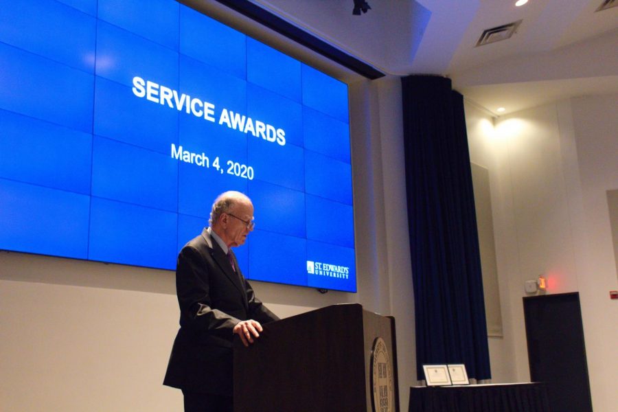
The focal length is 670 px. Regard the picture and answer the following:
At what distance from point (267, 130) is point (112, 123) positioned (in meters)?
1.49

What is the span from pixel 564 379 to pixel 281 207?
3.86 m

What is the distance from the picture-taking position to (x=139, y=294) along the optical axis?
4242 millimetres

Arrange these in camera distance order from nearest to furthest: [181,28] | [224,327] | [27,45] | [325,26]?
[224,327]
[27,45]
[181,28]
[325,26]

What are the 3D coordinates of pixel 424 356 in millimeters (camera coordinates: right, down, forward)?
(1045, 1363, 6129)

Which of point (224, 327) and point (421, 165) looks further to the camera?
point (421, 165)

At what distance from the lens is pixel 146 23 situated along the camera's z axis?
4.58m

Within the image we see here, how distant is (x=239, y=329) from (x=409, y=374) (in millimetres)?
4267

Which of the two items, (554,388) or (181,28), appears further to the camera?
(554,388)

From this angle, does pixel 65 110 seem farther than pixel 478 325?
No

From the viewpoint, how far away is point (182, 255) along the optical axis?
2.48 m

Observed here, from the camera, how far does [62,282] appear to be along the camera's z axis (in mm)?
3824

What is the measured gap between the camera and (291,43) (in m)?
5.89

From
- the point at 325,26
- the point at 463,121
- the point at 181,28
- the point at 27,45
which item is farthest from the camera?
the point at 463,121

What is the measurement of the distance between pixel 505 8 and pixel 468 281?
2.57 metres

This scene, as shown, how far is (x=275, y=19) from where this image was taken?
552cm

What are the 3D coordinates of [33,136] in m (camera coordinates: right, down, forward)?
(-1.53, -0.38, 3.75)

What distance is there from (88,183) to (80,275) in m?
0.54

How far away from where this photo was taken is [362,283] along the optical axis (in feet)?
20.6

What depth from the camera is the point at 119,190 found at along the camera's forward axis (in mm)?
4129

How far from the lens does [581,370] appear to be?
7012 mm

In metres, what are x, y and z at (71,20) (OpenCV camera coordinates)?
(-1.44, -1.12, 4.10)

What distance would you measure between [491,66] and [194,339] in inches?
224
